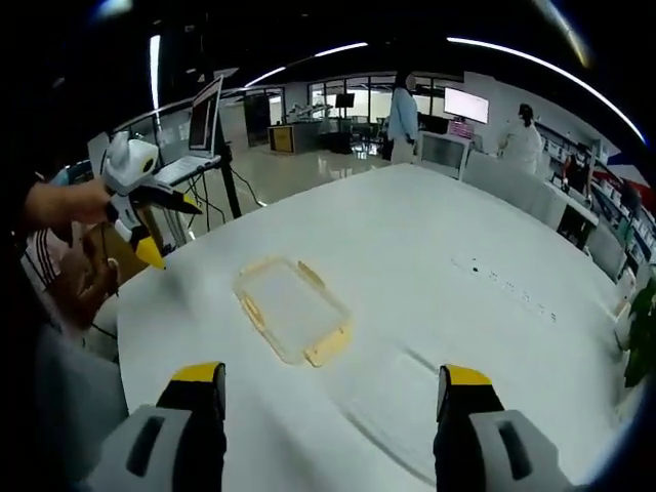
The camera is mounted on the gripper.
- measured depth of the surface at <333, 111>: 404 cm
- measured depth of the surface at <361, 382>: 21 cm
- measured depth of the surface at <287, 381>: 21 cm
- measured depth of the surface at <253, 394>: 20 cm
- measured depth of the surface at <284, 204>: 55 cm
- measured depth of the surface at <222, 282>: 34 cm
